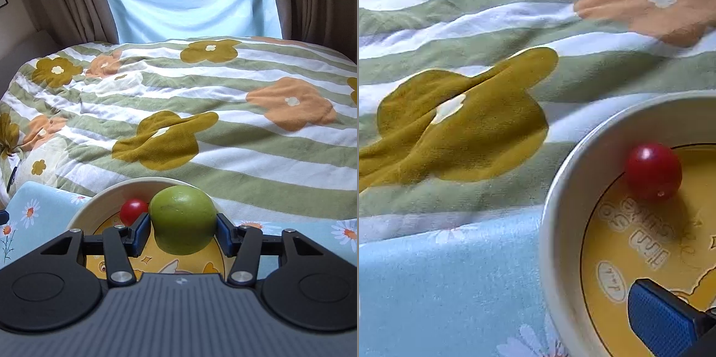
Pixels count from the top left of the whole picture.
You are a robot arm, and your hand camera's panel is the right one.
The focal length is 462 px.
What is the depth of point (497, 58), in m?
0.653
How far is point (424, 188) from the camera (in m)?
0.501
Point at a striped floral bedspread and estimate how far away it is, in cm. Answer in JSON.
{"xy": [439, 26], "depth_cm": 72.3}
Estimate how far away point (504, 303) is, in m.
0.228
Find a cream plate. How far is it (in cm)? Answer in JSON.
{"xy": [562, 199], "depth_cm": 22.2}
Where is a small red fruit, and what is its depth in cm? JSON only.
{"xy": [653, 170], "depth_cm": 23.0}
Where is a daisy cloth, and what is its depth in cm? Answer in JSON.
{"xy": [432, 298], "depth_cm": 23.6}
